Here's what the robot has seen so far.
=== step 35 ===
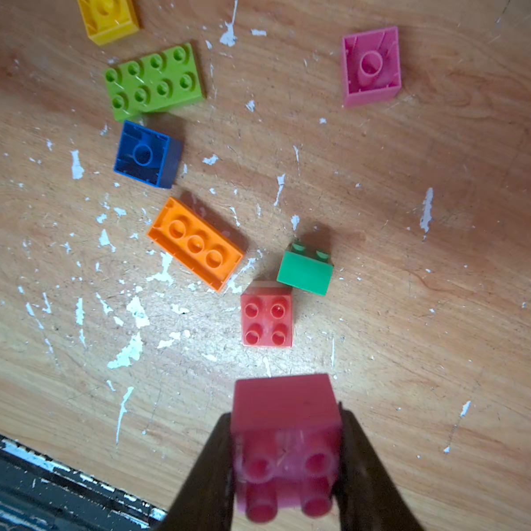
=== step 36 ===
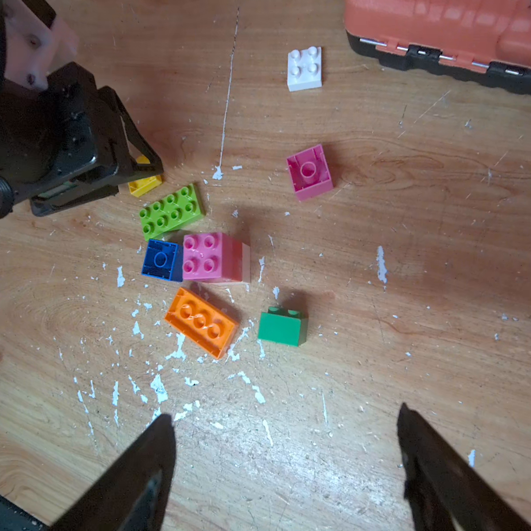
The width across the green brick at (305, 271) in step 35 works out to 3.2 cm.
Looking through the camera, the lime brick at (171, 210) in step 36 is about 29.0 cm away.
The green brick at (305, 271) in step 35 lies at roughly 18.5 cm from the camera.
